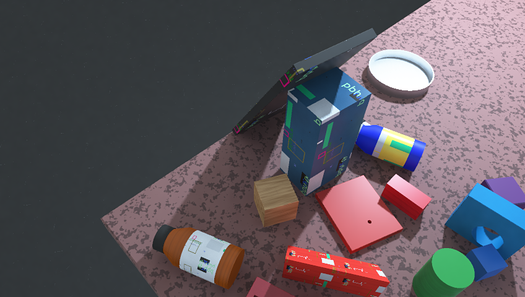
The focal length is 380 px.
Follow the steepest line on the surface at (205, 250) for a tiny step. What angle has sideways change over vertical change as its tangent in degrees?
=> 83
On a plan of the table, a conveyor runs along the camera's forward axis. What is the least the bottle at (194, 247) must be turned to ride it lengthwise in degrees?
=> 69
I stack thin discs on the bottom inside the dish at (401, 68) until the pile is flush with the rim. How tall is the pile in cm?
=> 1.4
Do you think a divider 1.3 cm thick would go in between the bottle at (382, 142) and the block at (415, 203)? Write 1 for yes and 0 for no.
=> 1
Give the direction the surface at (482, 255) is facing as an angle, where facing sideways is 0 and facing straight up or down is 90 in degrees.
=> 90
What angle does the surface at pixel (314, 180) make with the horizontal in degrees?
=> 90
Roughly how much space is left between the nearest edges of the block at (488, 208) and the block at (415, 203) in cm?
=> 2.9
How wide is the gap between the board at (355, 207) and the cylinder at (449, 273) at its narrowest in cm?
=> 4.9
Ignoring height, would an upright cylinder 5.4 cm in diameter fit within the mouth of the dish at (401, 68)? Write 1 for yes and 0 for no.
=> 1
